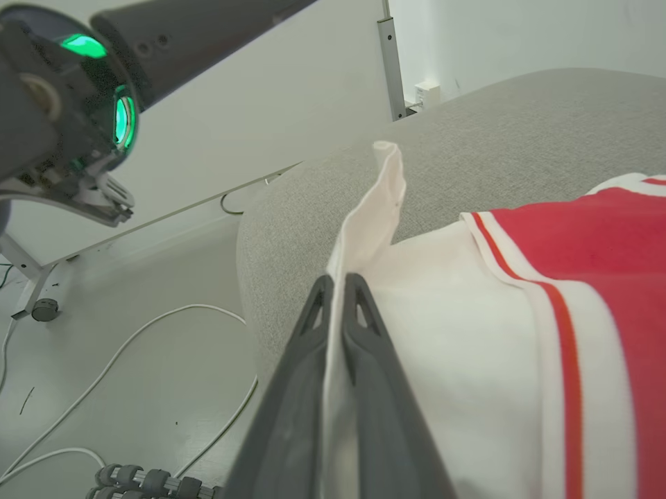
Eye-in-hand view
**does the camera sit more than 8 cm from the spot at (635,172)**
Yes

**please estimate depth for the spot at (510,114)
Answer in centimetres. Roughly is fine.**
Its depth is about 33 cm.

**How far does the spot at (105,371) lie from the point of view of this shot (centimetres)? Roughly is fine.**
70 cm, roughly.

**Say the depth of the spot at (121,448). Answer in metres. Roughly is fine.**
The camera is 0.56 m from the spot at (121,448).

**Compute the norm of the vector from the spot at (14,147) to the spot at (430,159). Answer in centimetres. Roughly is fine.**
Close to 29 cm.

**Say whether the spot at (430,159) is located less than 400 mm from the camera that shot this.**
Yes

